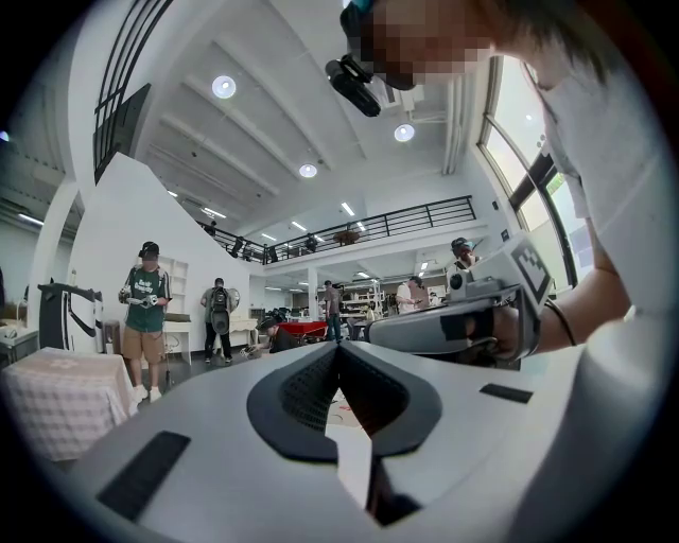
(1) Length of the straight line joining the point at <283, 259> and the point at <294, 304>?
(A) 11.5ft (B) 7.2ft (C) 4.5ft
Solution: (B)
(2) From this vantage point, how far off is the point at <245, 219>?
(A) 42.2ft (B) 75.2ft (C) 23.7ft
Solution: (C)
(3) Straight-line distance, the point at <302, 169> to the point at <281, 213>?
(A) 5.8ft (B) 15.9ft (C) 9.6ft (D) 3.5ft
Solution: (C)
(4) So which is further, the point at <283, 259> or the point at <311, 293>?
(A) the point at <283, 259> (B) the point at <311, 293>
Solution: (A)
